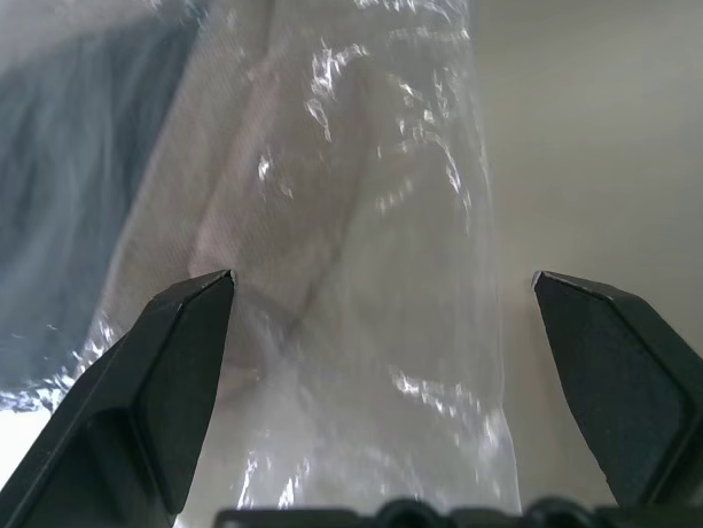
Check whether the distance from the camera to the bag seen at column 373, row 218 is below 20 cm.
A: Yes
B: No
A
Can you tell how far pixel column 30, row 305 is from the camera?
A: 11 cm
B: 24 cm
A
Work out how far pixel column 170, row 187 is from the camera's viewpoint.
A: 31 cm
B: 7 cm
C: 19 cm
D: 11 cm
D
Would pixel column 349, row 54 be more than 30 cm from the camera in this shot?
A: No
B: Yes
A
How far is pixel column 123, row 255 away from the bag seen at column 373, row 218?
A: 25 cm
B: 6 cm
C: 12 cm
B
